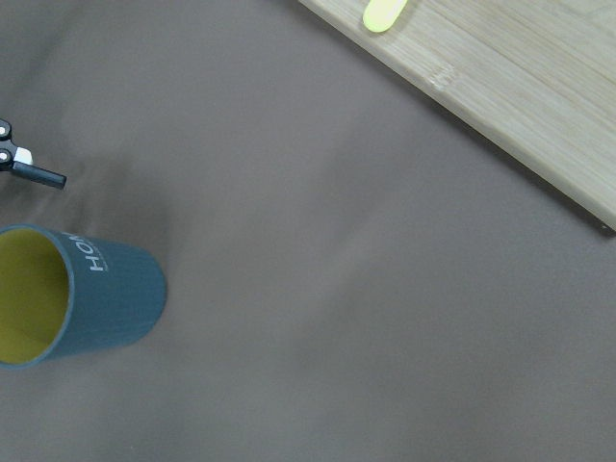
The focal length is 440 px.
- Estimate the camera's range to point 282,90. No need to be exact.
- 33 cm
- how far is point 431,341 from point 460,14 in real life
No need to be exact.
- 21 cm
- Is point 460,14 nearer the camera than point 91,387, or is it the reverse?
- Point 460,14
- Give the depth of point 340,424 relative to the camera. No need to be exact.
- 29 cm
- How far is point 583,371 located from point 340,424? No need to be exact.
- 15 cm
